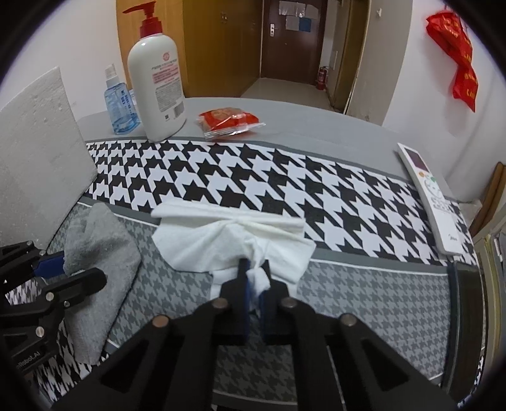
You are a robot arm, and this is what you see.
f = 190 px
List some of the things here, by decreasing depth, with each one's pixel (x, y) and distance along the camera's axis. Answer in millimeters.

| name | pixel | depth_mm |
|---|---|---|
| red fire extinguisher | [322, 72] | 2466 |
| blue spray bottle | [124, 118] | 239 |
| red snack package | [226, 121] | 209 |
| white pump bottle | [153, 66] | 149 |

